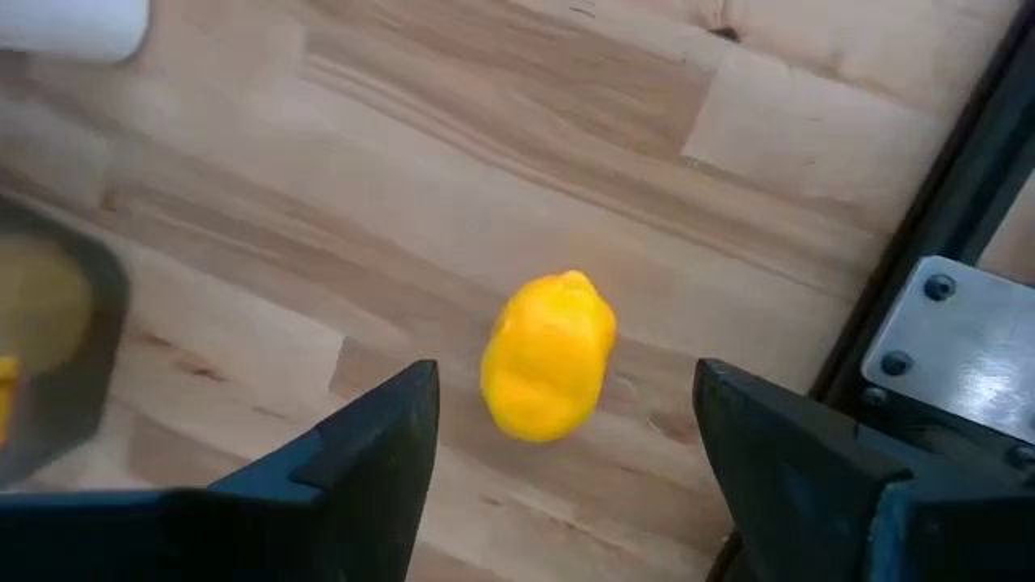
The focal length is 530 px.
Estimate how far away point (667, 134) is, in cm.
21.3
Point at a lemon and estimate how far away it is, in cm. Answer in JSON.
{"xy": [550, 356], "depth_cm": 18.8}
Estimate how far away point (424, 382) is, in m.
0.09
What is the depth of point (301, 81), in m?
0.23
